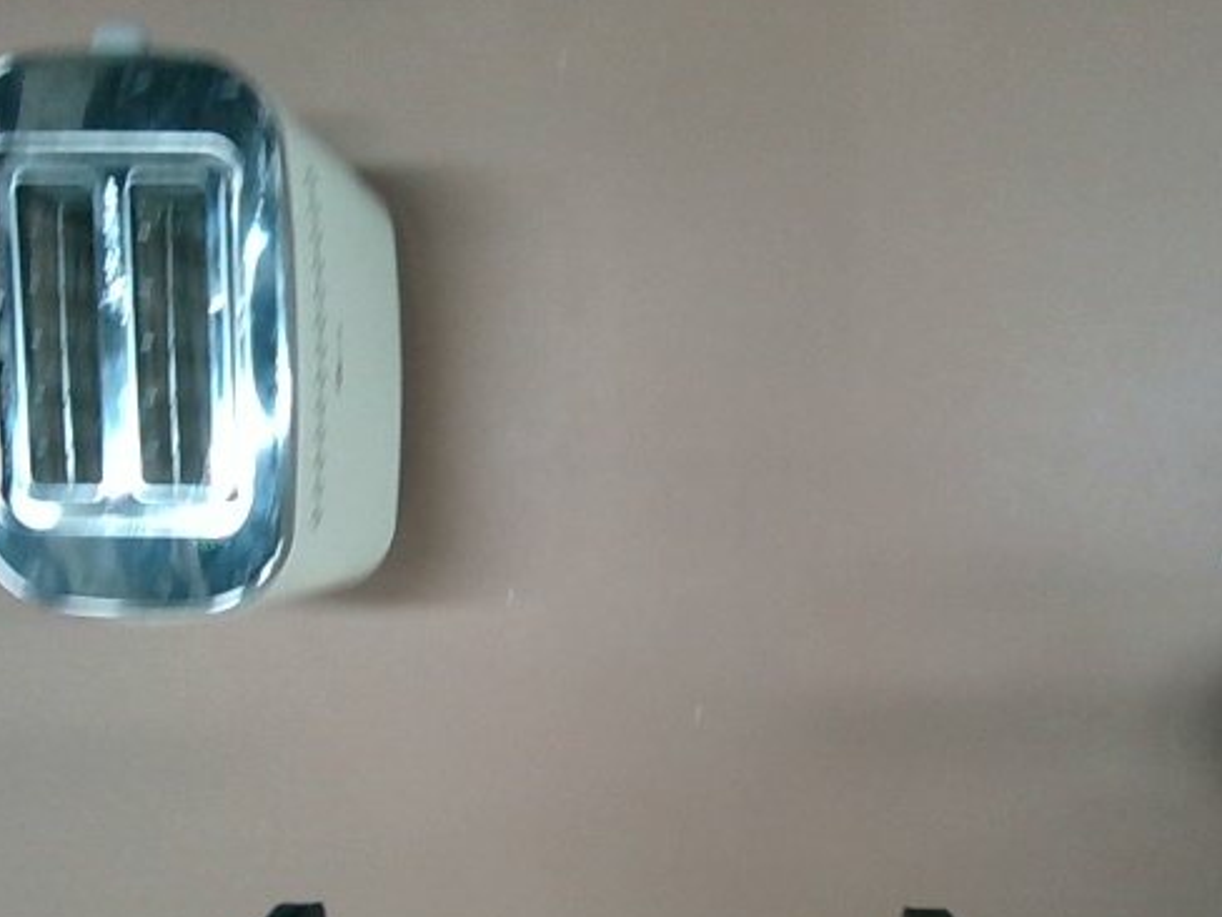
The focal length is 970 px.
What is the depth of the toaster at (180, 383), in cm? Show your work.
Actual size: about 24.8 cm
Edges: (170, 57), (188, 615)
Apparent size = sqrt((188 - 170)^2 + (615 - 57)^2) = 558 px
Distance = focal length * actual size / apparent size = 970 * 24.8 / 558 = 43.1 cm
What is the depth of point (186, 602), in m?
0.448
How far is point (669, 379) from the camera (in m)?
0.598
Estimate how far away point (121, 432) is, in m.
0.450
